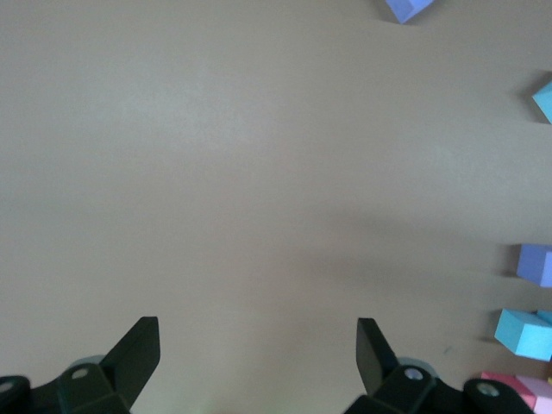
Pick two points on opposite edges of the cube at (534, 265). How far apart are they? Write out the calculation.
True size ≈ 6.6 cm
Opposite edges: (534, 244), (534, 282)
Apparent size = 282 - 244 = 38 px
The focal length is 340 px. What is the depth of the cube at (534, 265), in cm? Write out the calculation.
Depth = focal length · true size / apparent size = 340 · 6.6 / 38 = 59.1 cm
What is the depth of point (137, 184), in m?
0.606
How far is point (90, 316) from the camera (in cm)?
64.7
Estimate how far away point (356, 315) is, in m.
0.634
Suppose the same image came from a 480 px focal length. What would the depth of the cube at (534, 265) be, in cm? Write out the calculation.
Depth = focal length · true size / apparent size = 480 · 6.6 / 38 = 83.4 cm
